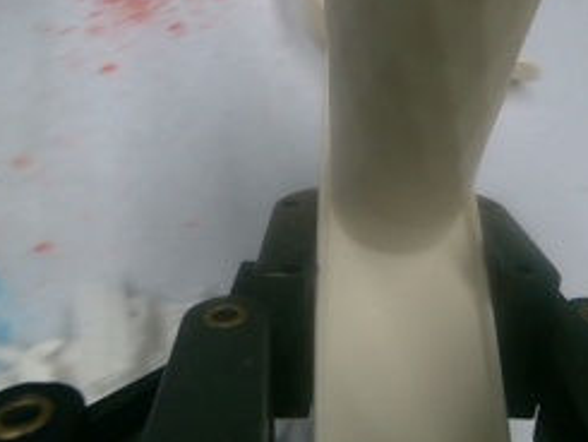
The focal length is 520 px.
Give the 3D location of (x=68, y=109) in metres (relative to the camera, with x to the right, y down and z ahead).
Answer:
(-0.073, -0.036, 0.177)

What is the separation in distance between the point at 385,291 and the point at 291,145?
0.114m

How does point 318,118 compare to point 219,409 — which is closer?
point 219,409

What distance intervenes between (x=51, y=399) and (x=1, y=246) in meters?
0.103

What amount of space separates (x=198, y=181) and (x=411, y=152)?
0.110m

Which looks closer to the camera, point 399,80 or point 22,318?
point 399,80

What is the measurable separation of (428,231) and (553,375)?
3.0 centimetres

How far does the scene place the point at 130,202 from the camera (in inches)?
6.56

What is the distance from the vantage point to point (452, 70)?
6.5cm

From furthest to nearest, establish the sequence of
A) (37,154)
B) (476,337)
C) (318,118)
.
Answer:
(318,118), (37,154), (476,337)

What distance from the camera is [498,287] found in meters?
0.080

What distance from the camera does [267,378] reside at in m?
0.062

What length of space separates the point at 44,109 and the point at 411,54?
0.481 feet

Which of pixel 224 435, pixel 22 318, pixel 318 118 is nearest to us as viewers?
pixel 224 435

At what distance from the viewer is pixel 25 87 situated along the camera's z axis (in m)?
0.177

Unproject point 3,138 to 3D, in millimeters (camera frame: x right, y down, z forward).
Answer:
(-88, -25, 167)

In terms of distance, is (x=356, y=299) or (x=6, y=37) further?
(x=6, y=37)

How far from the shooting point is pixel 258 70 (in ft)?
0.663

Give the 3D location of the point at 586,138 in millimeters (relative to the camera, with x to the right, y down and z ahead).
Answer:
(136, -39, 230)

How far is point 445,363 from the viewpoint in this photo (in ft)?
0.246

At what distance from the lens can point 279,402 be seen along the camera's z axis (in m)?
0.079

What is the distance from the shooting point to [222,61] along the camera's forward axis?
201 millimetres

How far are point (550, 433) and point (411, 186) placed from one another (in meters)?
0.041
